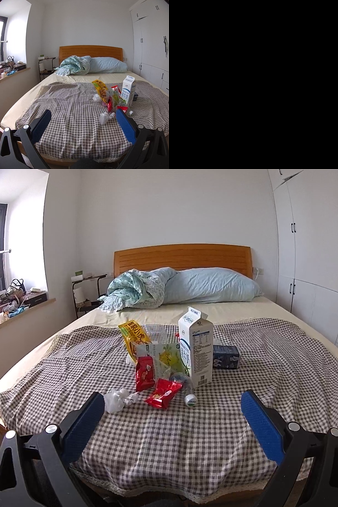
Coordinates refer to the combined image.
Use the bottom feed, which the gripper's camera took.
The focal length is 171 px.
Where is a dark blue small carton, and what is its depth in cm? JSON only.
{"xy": [225, 357], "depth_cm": 54.0}
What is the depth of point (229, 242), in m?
1.76
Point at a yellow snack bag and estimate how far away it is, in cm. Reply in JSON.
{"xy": [133, 338], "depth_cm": 51.7}
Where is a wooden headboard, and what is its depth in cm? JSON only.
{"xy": [182, 258], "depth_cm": 183.1}
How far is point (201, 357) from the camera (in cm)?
45.0
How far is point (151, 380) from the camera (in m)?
0.47
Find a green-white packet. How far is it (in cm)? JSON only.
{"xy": [169, 360], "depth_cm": 51.1}
